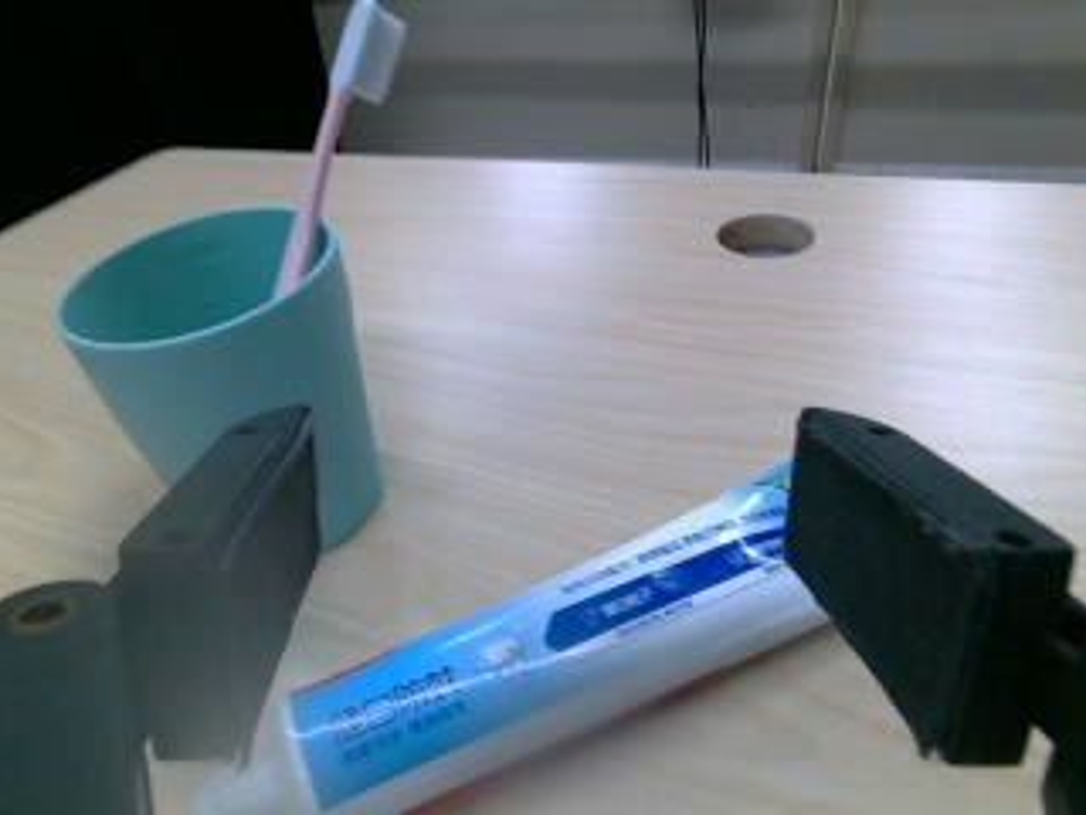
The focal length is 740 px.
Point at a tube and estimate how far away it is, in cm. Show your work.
Location: (585, 640)
Edges: (486, 614), (548, 746)
Span in the image = √((548 - 486)² + (746 - 614)²) = 146 px
True span ≈ 3.5 cm
Depth = focal length · true span / span in the image = 740 · 3.5 / 146 = 17.7 cm
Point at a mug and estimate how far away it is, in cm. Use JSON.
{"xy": [201, 365], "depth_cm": 19.6}
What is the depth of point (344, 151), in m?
1.799
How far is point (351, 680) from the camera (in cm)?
18.0
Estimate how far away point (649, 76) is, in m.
1.388
